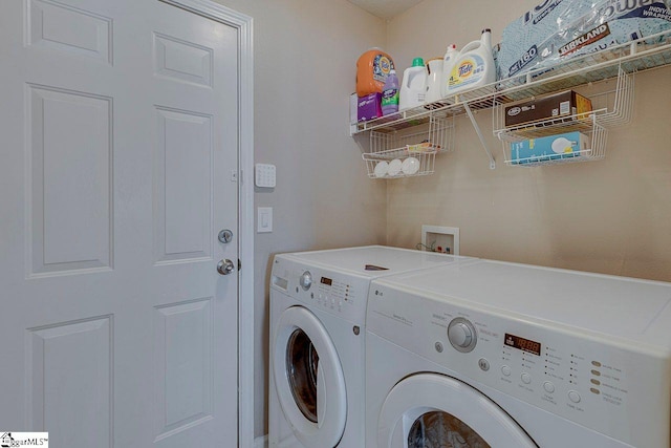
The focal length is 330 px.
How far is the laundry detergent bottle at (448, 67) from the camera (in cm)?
150.4
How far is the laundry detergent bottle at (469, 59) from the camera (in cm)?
140.0
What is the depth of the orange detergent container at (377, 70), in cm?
187.2
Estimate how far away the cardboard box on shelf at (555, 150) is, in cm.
120.0
